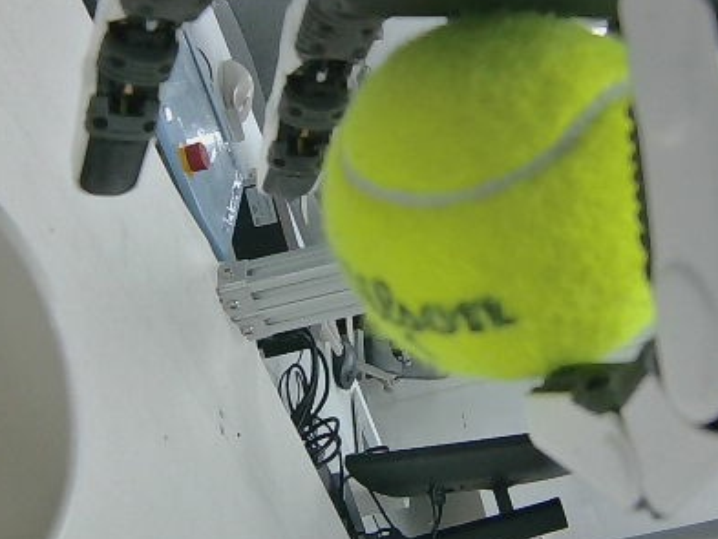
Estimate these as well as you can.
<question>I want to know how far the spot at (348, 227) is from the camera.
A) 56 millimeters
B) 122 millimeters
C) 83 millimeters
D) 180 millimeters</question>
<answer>B)</answer>
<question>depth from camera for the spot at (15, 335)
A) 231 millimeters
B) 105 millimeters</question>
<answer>A)</answer>
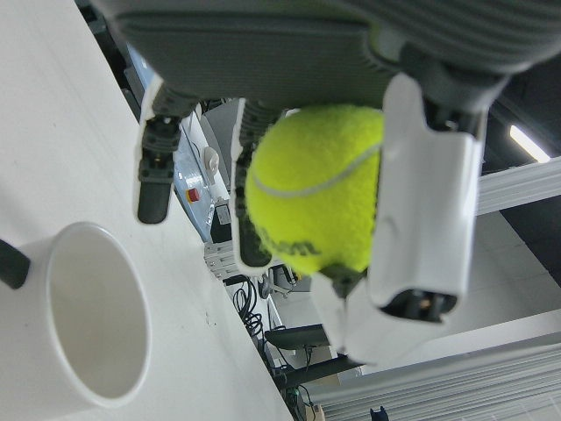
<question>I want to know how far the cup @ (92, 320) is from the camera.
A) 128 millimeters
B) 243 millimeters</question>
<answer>B)</answer>
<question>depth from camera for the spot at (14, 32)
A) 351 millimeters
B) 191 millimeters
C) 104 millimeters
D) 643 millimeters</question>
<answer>A)</answer>
